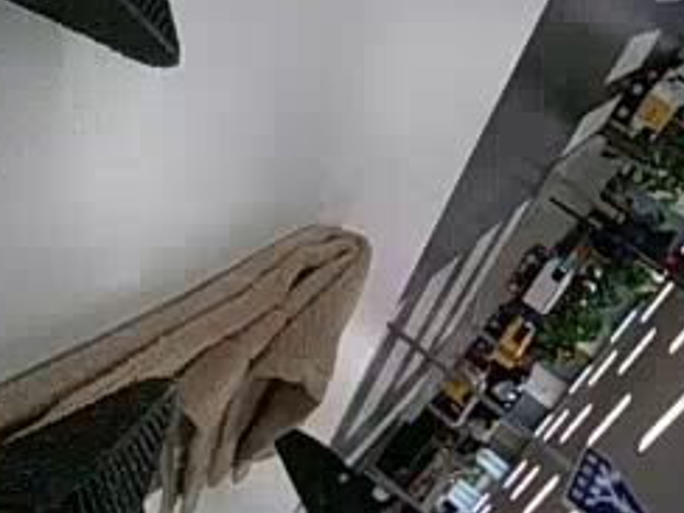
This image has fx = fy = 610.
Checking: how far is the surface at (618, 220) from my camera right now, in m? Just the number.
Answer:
7.380
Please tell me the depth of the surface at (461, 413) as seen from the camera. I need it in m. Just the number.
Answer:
7.590
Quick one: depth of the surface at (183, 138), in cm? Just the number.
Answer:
25.1
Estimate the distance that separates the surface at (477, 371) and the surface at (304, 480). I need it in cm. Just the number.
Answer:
761.1
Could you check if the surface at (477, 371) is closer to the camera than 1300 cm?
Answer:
Yes
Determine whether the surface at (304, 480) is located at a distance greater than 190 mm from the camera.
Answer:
Yes
